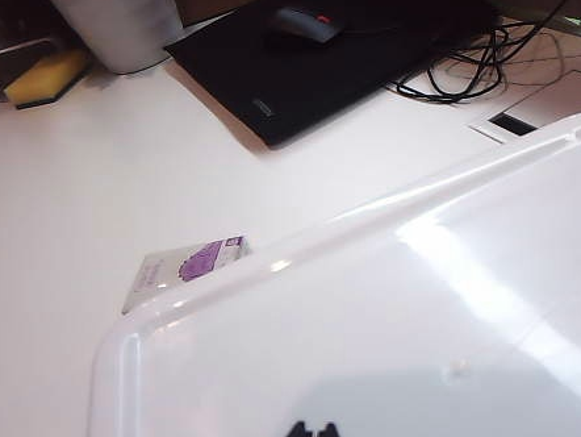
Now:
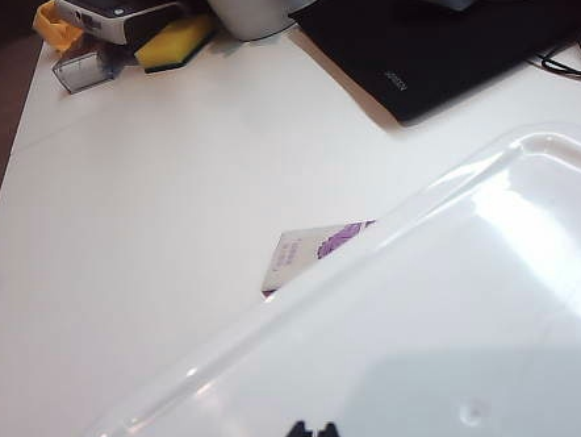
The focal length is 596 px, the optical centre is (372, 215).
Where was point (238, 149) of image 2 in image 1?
[110, 180]
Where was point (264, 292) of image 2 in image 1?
[124, 313]
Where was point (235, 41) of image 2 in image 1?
[111, 74]
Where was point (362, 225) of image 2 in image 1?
[223, 243]
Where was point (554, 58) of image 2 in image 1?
[406, 84]
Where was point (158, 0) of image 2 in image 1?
[29, 36]
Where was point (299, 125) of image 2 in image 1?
[171, 154]
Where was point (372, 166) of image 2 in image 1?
[241, 188]
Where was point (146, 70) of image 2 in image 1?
[17, 106]
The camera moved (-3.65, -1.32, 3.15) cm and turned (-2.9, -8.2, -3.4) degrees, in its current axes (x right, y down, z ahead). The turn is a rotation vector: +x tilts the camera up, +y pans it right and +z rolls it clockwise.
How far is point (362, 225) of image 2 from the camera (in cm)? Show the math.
Same point in image 1: (223, 243)
Lens distortion: small
With the camera's turn undone = (223, 243) rotated by (2.9, 8.2, 3.4) degrees = (311, 206)
Shift in x = 311 - 362 = -51 px
Pixels from centre = 311 - 372 = -61 px
Depth = (focal length * move right - pixels from centre * move ahead) / shift = (596 * (-3.65) - (-61) * 3.15) / (-51) = (-2175.4 - (-192.15)) / (-51) = -1983.25 / (-51) = 38.9 cm
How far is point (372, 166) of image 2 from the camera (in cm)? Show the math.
Same point in image 1: (241, 188)
Lens distortion: small
With the camera's turn undone = (241, 188) rotated by (2.9, 8.2, 3.4) degrees = (331, 153)
Shift in x = 331 - 372 = -41 px
Pixels from centre = 331 - 372 = -41 px
Depth = (focal length * move right - pixels from centre * move ahead) / shift = (596 * (-3.65) - (-41) * 3.15) / (-41) = (-2175.4 - (-129.15)) / (-41) = -2046.25 / (-41) = 49.9 cm
